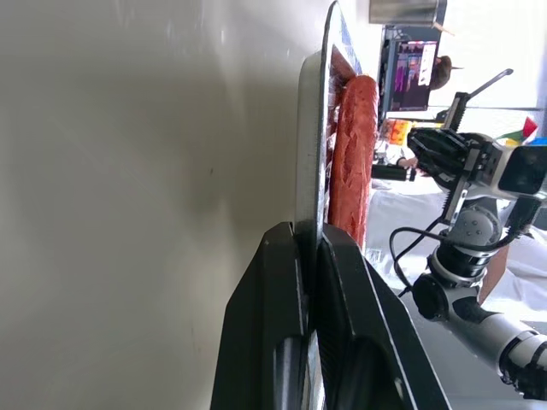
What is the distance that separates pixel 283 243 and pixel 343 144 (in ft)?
0.203

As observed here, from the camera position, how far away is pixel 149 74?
3.69 inches

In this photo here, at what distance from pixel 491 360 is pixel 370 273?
437 millimetres

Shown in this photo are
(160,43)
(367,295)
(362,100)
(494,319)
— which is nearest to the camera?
(367,295)

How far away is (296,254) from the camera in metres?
0.074

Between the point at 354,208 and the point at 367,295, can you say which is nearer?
the point at 367,295

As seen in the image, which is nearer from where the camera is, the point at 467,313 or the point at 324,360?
the point at 324,360

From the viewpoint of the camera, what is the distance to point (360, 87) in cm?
13.5

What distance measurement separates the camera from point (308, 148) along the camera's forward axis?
7.9 cm

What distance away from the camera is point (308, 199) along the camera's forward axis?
0.261 ft

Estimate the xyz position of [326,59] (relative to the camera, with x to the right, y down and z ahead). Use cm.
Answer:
(1.2, -3.5, 7.9)

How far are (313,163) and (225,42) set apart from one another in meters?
0.073

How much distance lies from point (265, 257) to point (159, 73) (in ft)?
0.209

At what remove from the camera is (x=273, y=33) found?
0.157m

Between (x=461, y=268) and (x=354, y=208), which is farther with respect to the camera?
(x=461, y=268)

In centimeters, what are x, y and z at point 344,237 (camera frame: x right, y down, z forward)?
(1.7, 0.8, 8.0)

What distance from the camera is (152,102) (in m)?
0.096

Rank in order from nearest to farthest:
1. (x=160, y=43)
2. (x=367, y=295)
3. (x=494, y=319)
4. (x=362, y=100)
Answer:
(x=367, y=295) → (x=160, y=43) → (x=362, y=100) → (x=494, y=319)

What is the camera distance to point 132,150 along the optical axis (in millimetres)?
92

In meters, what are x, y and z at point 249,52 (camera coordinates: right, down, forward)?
(-0.010, -0.064, 0.138)

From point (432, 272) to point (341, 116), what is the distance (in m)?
0.401

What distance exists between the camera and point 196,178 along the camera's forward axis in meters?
0.118

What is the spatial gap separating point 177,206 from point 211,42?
5.8cm
